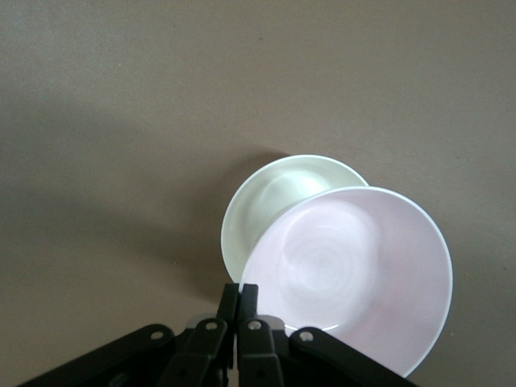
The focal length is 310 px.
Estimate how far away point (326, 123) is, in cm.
25.1
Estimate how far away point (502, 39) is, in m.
0.26
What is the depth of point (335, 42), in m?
0.24
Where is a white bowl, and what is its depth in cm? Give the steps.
Location: (291, 179)
Endpoints: (220, 246), (334, 160)
Apparent size = √((334 − 220)² + (246 − 160)²) = 143 px
True size ≈ 10.9 cm
Distance = focal length × true size / apparent size = 310 × 10.9 / 143 = 23.6 cm
